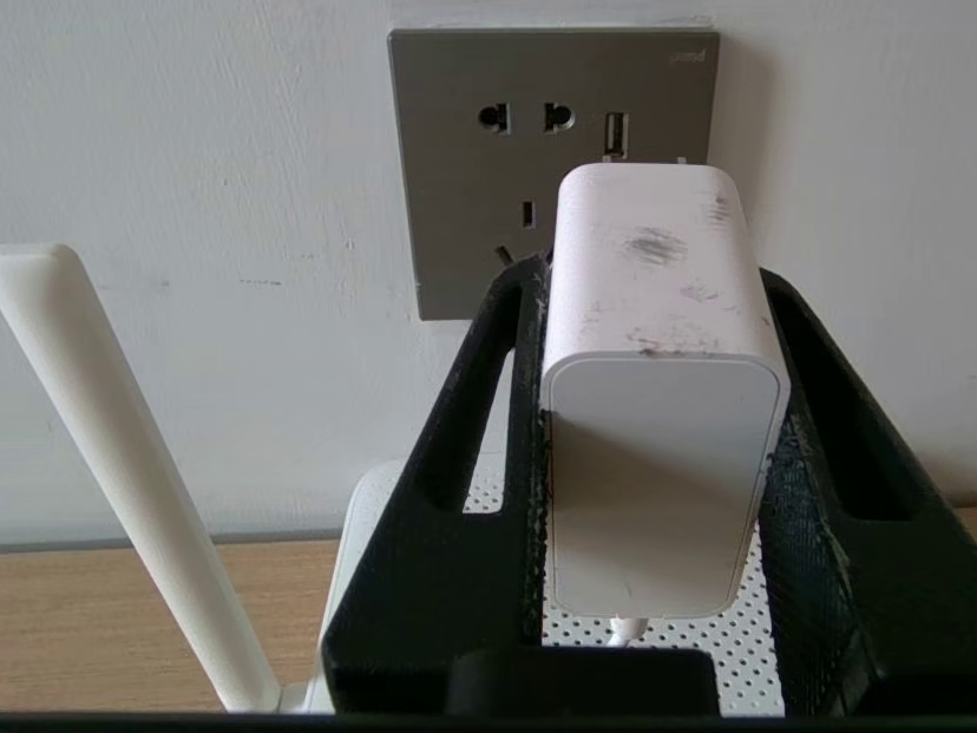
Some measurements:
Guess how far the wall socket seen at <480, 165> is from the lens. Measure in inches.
8.3 in
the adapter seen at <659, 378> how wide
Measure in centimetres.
3.0 cm
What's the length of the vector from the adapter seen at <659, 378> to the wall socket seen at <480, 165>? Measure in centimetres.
13.5 cm
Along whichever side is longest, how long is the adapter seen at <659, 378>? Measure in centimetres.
7.2 cm
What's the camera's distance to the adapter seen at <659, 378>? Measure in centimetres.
9.0 cm
